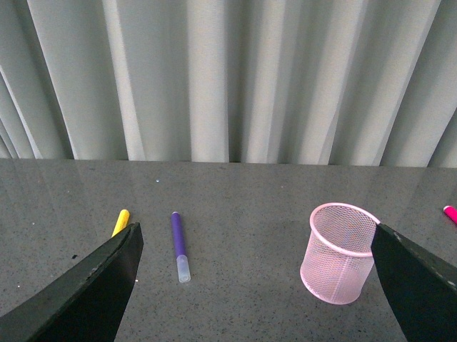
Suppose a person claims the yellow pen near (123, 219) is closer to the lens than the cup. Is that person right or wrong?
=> Wrong
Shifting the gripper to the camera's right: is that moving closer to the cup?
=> Yes
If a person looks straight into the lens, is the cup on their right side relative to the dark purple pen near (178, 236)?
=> No
